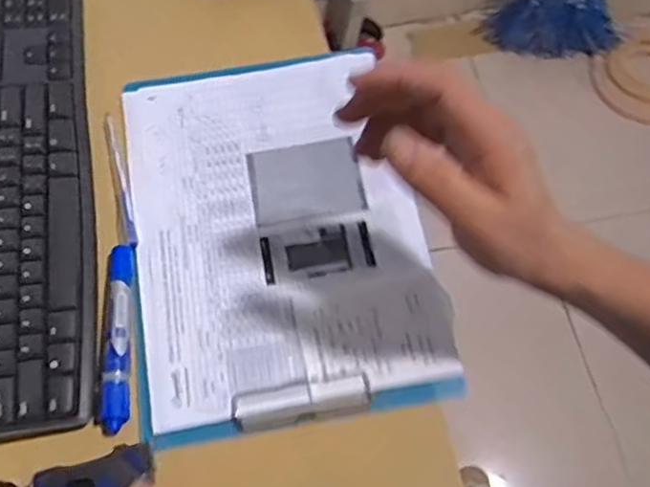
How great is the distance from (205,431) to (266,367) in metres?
0.06

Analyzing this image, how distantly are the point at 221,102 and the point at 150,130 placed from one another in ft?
0.21

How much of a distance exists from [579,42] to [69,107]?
70.02 inches

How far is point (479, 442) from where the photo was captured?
6.810 ft

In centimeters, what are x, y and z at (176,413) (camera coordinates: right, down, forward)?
(-10.2, 11.7, 45.6)

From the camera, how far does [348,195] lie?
53.1 centimetres

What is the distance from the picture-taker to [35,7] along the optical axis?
59.7 cm

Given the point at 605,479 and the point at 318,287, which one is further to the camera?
the point at 605,479

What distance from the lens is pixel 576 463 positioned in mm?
1929

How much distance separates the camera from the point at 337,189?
1.754 feet

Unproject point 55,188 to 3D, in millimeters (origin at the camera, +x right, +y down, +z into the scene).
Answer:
(-210, -43, 516)

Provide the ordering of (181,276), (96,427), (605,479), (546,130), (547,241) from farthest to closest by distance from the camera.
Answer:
(546,130) > (605,479) > (181,276) > (96,427) > (547,241)

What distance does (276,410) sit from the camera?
1.495ft

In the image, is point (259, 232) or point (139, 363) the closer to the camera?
point (139, 363)

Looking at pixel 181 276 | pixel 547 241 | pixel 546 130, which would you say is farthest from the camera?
pixel 546 130

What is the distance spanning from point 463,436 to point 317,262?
1734mm

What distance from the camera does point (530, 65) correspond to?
204.7 centimetres

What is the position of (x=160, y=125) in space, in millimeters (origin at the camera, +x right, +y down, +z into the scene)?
(-141, -100, 565)

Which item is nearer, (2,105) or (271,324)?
(271,324)

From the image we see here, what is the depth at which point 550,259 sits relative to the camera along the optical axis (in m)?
0.36

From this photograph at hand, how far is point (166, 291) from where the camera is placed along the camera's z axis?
19.59 inches

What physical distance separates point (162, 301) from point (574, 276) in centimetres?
28.8

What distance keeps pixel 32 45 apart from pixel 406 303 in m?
0.39
